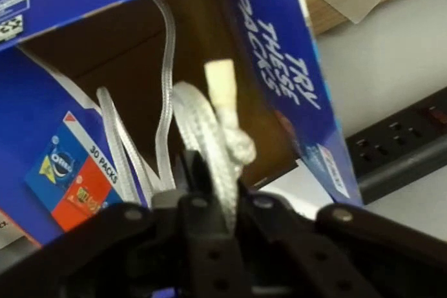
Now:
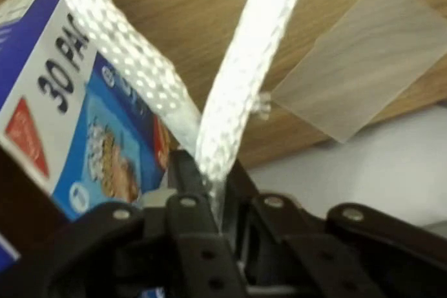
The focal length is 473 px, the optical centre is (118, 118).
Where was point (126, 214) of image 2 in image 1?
on the gripper
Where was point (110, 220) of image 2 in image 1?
on the gripper
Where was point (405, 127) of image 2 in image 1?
[404, 3]
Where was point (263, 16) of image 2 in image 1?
out of view
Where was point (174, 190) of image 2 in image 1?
on the gripper
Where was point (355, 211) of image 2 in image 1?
on the gripper
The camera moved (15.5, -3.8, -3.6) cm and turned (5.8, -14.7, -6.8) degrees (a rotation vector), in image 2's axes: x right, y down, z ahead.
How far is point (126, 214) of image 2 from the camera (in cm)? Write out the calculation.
In image 1: it moves with the camera, so can't triangulate
Depth ≈ 11.9 cm
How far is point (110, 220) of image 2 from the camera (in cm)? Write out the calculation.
In image 1: it moves with the camera, so can't triangulate
Depth ≈ 11.7 cm
